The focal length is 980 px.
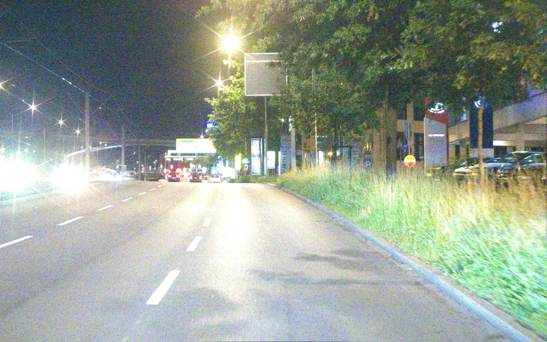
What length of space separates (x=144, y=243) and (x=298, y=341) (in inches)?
375

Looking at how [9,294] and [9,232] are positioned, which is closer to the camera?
[9,294]

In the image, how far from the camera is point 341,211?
2613cm

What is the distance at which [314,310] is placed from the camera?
9749mm

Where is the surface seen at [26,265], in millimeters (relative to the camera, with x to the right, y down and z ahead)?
(-3392, 1347, 13512)

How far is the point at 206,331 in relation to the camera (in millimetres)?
8672

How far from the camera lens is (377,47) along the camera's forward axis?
1019 inches

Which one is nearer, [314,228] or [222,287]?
[222,287]

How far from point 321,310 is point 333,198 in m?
20.6

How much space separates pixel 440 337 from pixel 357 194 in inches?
763

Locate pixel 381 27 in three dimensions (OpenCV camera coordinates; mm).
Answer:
(2663, -3353, 23588)

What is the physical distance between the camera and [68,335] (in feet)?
27.5

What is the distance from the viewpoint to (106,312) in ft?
31.4

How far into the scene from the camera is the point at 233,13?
26.1 meters

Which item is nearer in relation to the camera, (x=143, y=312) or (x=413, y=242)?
(x=143, y=312)

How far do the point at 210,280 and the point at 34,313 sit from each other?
322cm

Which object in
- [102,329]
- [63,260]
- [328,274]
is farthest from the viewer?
[63,260]

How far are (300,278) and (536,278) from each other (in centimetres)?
397

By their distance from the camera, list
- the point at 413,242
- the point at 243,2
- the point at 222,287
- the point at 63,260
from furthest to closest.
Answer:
the point at 243,2, the point at 413,242, the point at 63,260, the point at 222,287

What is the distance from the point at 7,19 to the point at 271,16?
14.5m

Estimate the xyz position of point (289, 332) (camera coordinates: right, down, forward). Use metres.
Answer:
(0.16, 1.44, 8.59)

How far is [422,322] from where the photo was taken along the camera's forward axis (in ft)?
29.6

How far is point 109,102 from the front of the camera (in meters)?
79.5
